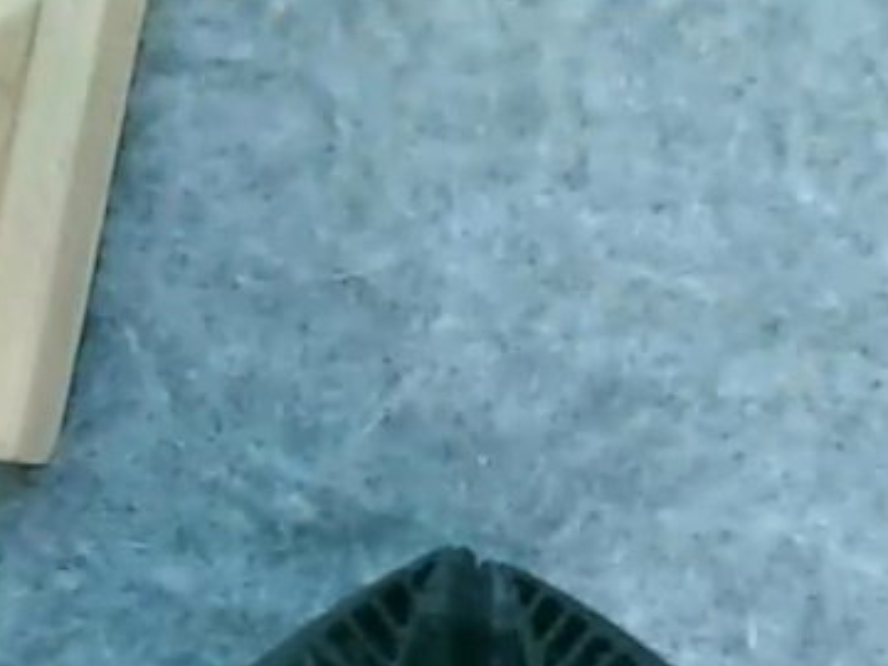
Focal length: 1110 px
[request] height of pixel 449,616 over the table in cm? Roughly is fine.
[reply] 2 cm
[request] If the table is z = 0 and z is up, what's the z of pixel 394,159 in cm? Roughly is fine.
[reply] 0 cm
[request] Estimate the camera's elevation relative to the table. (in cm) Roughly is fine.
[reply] 14 cm
